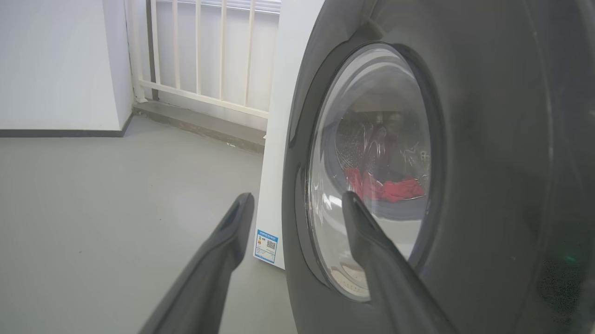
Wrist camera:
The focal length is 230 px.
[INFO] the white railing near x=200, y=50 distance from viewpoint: 119.5 centimetres.
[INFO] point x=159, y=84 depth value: 135.3 centimetres.
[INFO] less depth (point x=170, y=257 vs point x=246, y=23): Point x=170, y=257.
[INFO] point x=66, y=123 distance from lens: 112.0 centimetres.
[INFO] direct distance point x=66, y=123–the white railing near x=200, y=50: 79.1 centimetres.
